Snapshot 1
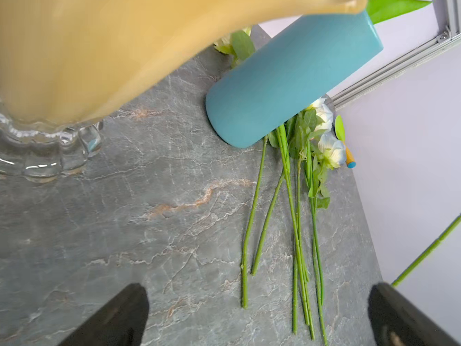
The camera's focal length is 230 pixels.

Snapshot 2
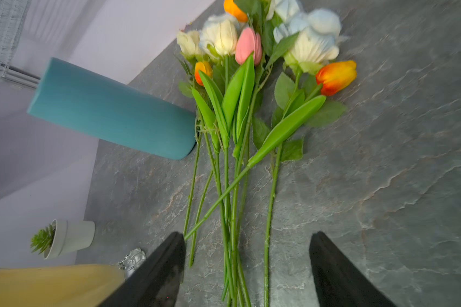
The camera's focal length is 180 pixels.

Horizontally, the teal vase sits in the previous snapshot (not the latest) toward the right.
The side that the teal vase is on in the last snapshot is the left.
